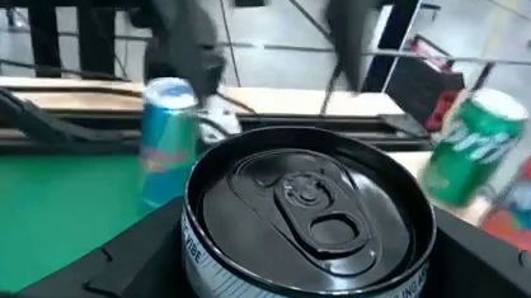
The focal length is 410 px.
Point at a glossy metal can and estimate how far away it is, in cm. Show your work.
Position in the image: (308, 247)
Edge pixels: (182, 249), (432, 249)
Apparent span = 432 - 182 = 250 px
Real span ≈ 5.0 cm
Depth = focal length · real span / apparent span = 410 · 5.0 / 250 = 8.2 cm
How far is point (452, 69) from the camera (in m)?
2.126
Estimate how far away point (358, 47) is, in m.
0.182
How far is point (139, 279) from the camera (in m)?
0.068
